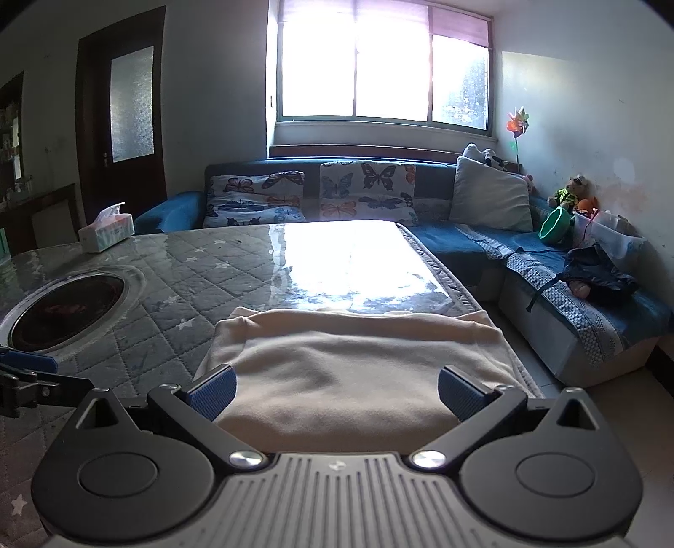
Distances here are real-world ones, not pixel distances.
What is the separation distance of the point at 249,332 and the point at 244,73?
2.090m

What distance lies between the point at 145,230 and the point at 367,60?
7.674ft

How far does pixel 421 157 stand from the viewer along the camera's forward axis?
2298 mm

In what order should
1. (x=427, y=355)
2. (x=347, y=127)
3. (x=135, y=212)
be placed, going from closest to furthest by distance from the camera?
(x=427, y=355)
(x=135, y=212)
(x=347, y=127)

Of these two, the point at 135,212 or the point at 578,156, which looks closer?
the point at 578,156

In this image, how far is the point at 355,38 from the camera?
209.8 cm

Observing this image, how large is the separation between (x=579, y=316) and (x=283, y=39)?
2.929 m

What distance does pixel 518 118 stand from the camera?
177.4cm

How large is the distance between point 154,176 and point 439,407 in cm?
254.0

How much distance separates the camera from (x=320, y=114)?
2451mm

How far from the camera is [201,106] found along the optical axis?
5.594 feet

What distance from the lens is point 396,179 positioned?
1852 millimetres

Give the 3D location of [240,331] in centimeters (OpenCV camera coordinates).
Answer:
(-8.8, 3.5, 27.2)

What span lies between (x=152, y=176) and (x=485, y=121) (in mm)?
3044

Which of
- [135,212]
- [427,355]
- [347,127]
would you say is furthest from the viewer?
[347,127]

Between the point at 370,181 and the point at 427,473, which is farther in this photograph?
the point at 370,181

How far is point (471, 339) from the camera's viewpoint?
0.263 meters

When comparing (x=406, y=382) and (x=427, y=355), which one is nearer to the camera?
(x=406, y=382)

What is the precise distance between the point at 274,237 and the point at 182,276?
0.204 m

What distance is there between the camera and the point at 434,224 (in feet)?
6.097

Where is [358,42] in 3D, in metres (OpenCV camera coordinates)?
(0.188, -2.209, 2.118)

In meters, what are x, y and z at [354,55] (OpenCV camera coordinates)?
(0.155, -2.098, 2.183)

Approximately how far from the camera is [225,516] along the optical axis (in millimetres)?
40
